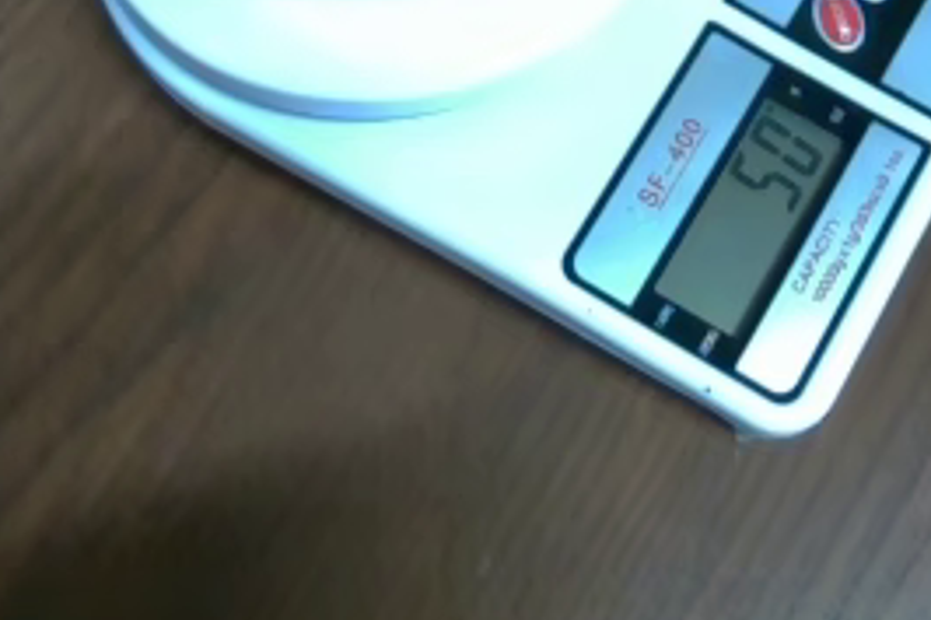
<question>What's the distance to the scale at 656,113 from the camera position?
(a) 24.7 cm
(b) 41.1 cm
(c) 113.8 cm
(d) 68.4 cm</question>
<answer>a</answer>
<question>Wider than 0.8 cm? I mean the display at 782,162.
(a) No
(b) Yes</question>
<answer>b</answer>
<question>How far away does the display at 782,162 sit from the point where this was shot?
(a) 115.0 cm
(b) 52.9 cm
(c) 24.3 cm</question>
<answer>c</answer>
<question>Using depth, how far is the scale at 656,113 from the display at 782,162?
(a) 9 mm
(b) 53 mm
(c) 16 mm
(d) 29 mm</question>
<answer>d</answer>
